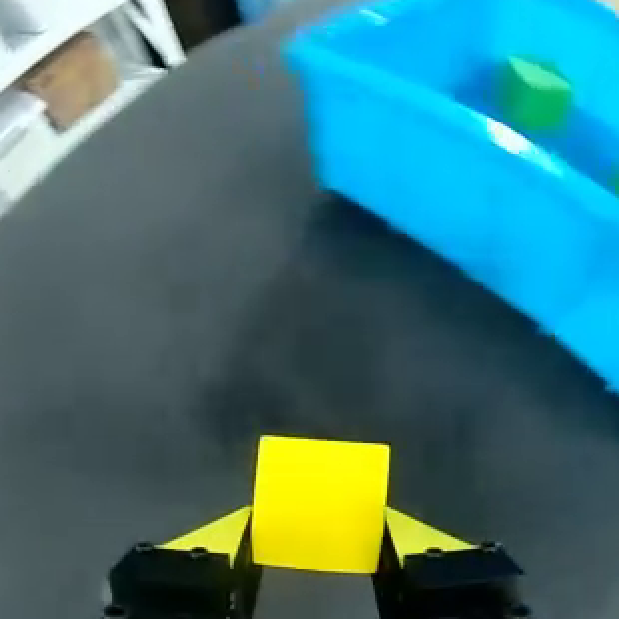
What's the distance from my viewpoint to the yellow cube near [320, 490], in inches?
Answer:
I'd say 4 inches.
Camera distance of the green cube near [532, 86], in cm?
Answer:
I'd say 15 centimeters.
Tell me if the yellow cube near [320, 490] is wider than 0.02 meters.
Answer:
yes
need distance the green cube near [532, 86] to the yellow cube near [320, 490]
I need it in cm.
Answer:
~19 centimeters
